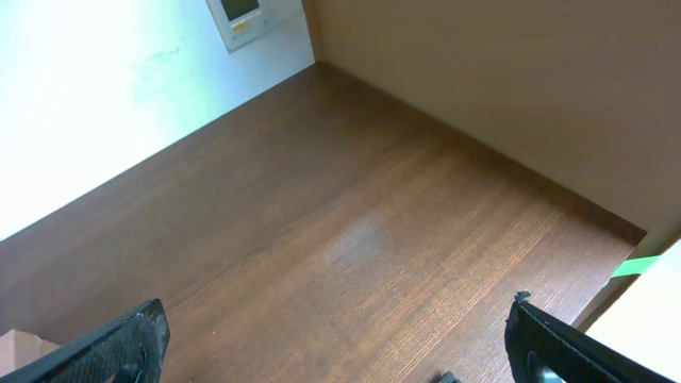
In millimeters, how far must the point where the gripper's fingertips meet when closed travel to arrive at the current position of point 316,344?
408

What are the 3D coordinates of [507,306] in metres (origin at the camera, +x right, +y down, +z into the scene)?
(0.224, 0.153, 0.453)

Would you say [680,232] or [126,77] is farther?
[126,77]

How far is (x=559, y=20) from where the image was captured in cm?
44.0

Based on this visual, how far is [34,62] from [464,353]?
0.822 m

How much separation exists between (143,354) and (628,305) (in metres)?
0.548

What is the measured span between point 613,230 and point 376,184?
1.189ft

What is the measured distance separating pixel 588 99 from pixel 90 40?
821mm

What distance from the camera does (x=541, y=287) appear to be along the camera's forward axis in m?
0.461

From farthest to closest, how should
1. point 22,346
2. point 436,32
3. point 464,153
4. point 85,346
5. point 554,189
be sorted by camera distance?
point 464,153 > point 436,32 > point 554,189 > point 22,346 > point 85,346

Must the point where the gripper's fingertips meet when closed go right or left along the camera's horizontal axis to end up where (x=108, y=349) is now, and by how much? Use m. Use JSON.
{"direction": "left", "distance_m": 0.047}

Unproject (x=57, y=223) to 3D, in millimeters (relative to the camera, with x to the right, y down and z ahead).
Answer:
(-576, 68, 706)

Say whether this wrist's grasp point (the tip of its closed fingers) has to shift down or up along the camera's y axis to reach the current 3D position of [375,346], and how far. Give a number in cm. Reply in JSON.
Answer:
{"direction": "down", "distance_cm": 16.8}

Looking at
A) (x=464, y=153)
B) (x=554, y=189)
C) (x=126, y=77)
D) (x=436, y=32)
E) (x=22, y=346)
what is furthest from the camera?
(x=126, y=77)

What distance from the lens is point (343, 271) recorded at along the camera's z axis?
20.76 inches

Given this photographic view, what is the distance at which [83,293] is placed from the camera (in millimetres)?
583

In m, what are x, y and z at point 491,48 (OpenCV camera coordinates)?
(0.240, -0.223, 0.537)

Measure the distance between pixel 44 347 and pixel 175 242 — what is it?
224 mm

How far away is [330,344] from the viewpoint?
461mm

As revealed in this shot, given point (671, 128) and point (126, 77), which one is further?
point (126, 77)

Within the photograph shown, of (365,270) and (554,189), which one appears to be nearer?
(365,270)

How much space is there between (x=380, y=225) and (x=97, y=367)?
1.699 feet

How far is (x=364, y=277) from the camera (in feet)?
1.693

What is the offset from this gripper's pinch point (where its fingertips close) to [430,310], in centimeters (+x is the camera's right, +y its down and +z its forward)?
(12.7, 12.7, 37.3)

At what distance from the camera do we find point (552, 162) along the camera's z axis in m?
0.558

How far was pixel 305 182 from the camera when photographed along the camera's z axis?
0.663 meters

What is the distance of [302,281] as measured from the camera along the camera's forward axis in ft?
1.732
